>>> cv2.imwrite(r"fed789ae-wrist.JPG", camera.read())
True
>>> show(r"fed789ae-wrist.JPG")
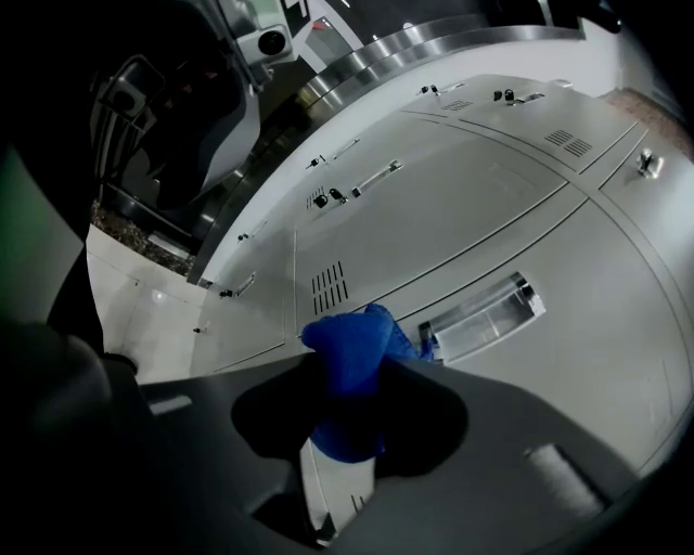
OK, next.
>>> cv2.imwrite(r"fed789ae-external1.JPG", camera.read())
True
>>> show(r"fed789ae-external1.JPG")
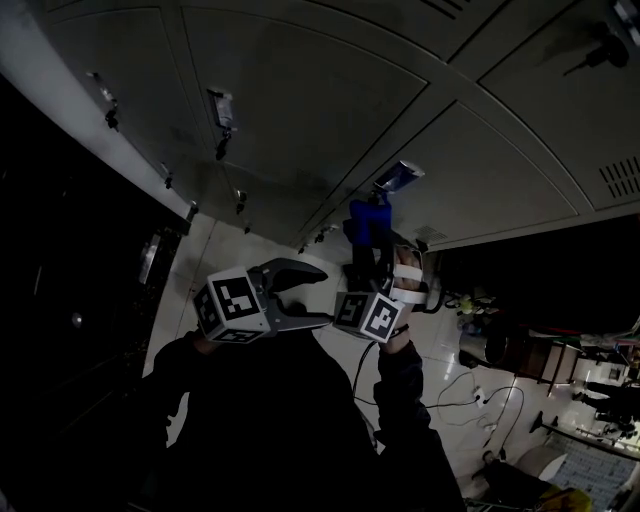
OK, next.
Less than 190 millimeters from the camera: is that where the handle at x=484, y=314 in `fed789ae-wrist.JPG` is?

yes

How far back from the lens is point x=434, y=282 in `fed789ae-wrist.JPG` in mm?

149 millimeters

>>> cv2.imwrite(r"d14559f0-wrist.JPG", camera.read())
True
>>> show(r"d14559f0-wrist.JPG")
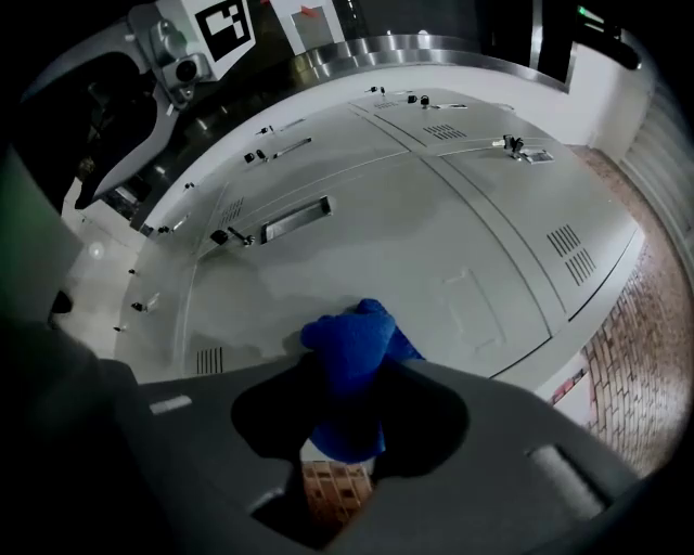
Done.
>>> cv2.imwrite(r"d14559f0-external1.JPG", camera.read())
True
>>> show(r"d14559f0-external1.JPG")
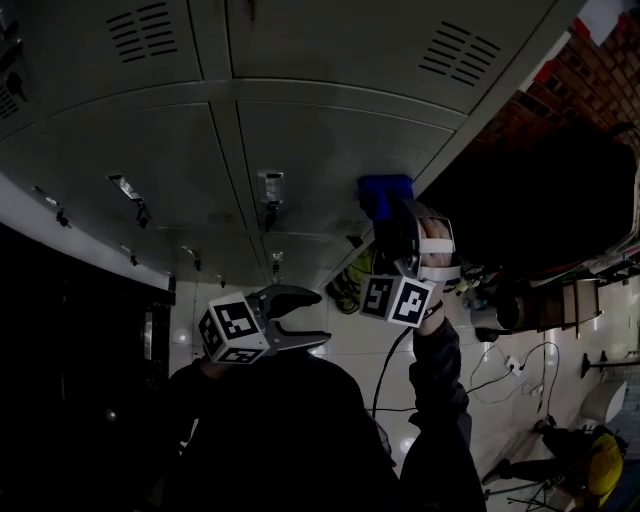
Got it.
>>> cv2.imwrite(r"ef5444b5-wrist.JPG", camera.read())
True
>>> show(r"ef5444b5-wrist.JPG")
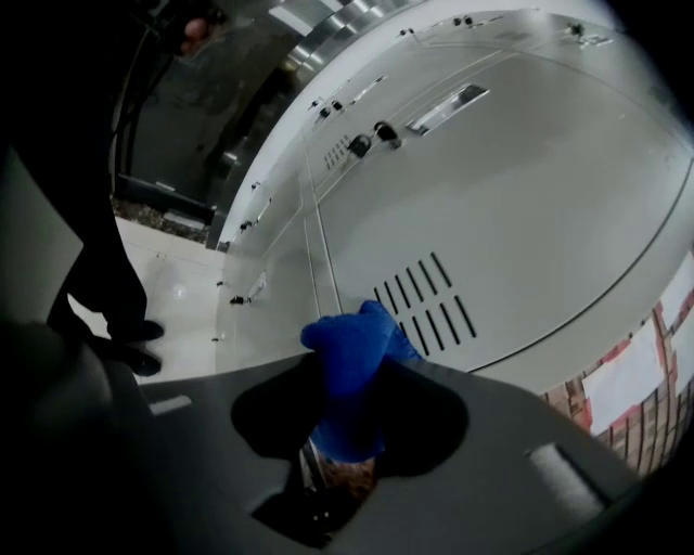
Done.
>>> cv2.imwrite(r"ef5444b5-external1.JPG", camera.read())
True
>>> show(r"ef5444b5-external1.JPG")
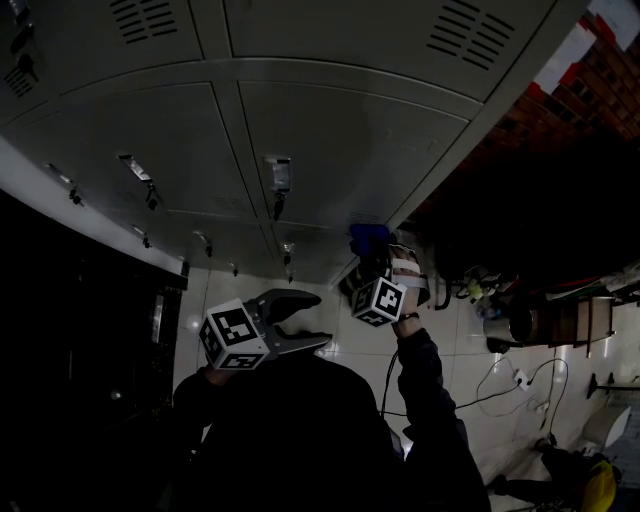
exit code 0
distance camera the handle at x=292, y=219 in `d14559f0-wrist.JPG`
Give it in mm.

206 millimeters

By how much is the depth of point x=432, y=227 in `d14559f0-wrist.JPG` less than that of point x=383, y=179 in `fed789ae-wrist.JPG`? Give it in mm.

121 millimeters

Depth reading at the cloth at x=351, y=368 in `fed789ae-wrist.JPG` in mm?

78 millimeters

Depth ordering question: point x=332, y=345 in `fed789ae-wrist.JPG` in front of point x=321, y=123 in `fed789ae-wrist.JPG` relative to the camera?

yes

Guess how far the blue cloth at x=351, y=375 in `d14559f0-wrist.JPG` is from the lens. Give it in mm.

76 millimeters

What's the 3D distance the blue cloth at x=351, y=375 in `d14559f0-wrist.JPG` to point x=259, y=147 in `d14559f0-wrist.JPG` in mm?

682 millimeters

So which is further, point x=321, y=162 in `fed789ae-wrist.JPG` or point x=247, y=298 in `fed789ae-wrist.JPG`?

point x=321, y=162 in `fed789ae-wrist.JPG`

